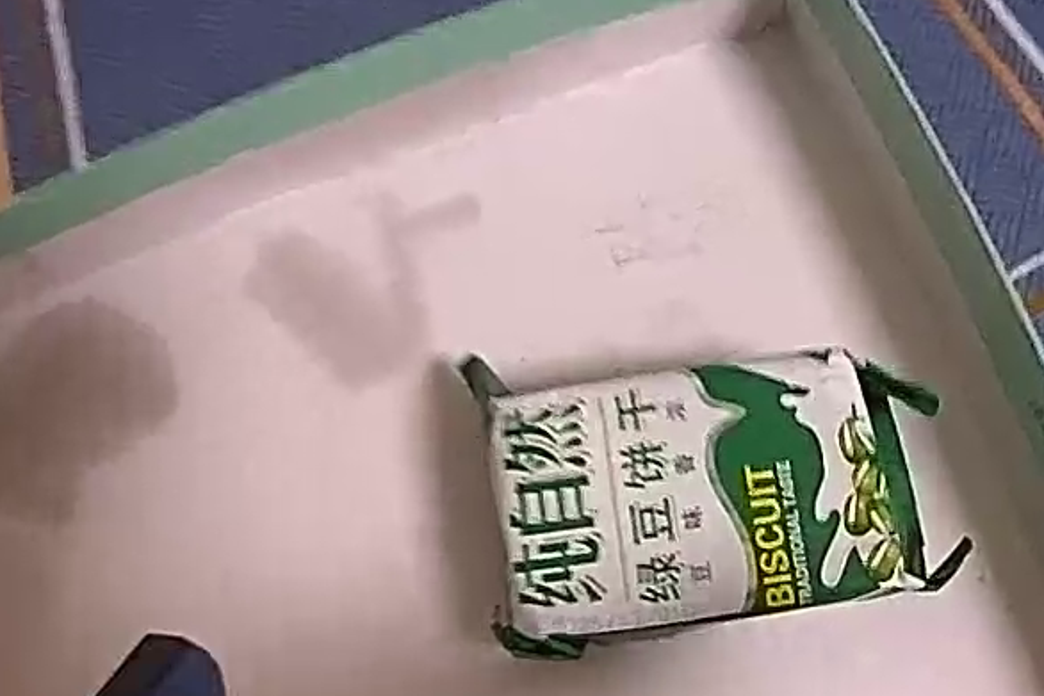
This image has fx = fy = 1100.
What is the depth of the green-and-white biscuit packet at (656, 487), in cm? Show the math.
Physical size ≈ 6.7 cm
Edges: (496, 511), (908, 451)
Size in the image = √((908 − 496)² + (511 − 451)²) = 416 px
Depth = focal length × physical size ÷ size in the image = 1100 × 6.7 ÷ 416 = 17.7 cm
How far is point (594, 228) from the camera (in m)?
0.214
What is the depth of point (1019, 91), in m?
0.223
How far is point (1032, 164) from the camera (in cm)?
21.8
